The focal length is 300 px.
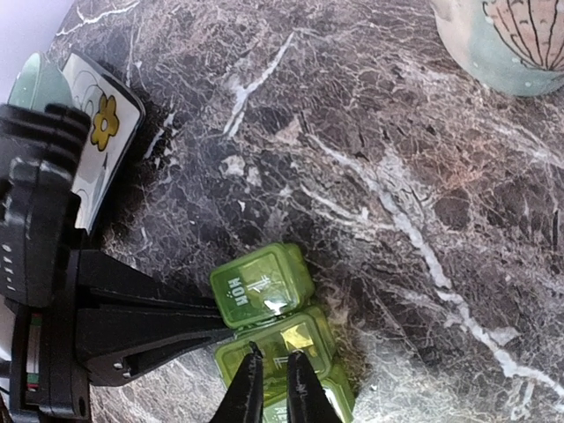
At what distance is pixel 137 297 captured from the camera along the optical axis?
113 millimetres

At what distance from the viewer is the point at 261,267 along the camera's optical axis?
0.395 feet

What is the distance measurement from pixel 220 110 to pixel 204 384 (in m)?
0.165

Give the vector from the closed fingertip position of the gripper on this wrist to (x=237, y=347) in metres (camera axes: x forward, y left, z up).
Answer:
(0.021, 0.015, -0.004)

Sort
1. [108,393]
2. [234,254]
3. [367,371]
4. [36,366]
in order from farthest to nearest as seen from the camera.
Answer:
[108,393], [234,254], [367,371], [36,366]

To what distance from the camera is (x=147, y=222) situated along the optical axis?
19.0 cm

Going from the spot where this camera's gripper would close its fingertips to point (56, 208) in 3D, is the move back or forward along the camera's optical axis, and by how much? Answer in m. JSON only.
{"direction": "back", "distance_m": 0.046}

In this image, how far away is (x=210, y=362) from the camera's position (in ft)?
0.525

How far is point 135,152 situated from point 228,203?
9.6cm

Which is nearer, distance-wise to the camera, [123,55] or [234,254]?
[234,254]

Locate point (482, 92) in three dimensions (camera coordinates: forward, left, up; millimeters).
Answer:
(105, -92, 53)

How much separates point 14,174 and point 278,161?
0.120 meters

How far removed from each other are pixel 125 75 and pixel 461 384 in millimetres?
311

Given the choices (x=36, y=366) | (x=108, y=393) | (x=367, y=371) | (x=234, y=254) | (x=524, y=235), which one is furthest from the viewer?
(x=108, y=393)

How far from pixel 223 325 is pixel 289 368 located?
0.057 metres

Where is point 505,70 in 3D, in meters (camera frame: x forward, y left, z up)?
(0.082, -0.088, 0.054)

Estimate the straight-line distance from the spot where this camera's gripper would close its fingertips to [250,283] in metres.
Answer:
0.038

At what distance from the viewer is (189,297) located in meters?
0.129

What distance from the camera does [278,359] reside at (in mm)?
111

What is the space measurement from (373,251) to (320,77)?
0.089m

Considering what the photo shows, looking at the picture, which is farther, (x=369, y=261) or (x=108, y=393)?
(x=108, y=393)

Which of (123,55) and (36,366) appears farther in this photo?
(123,55)

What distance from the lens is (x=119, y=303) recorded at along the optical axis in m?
0.110

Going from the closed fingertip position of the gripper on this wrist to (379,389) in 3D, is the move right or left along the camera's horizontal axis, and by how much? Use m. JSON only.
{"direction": "right", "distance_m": 0.048}

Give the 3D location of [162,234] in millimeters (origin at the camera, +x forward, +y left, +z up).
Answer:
(182, 70, -14)

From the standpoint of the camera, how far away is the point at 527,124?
95mm

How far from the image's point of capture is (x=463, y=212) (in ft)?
0.354
